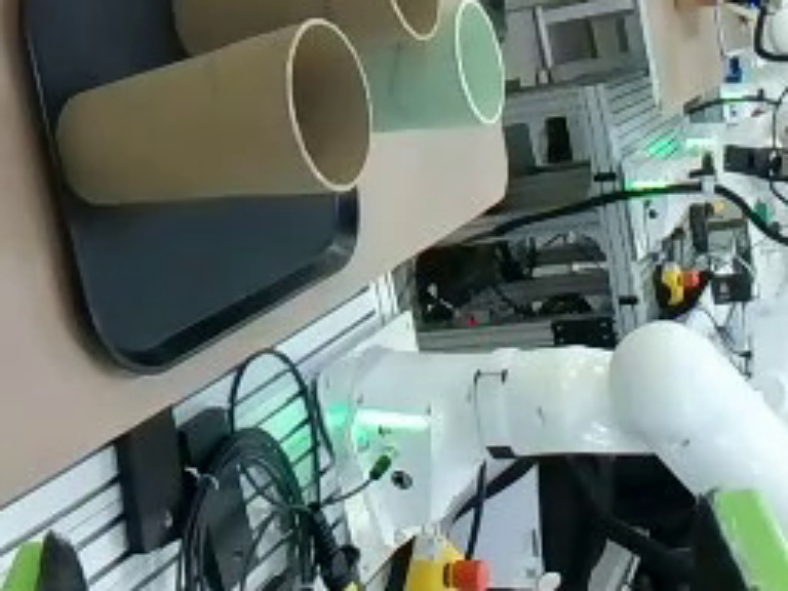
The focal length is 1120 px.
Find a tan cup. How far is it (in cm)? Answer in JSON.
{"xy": [263, 118], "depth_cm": 52.5}
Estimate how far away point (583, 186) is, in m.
2.681
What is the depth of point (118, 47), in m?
0.668
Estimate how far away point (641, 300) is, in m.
2.522
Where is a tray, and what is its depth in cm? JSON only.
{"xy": [173, 275], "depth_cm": 69.0}
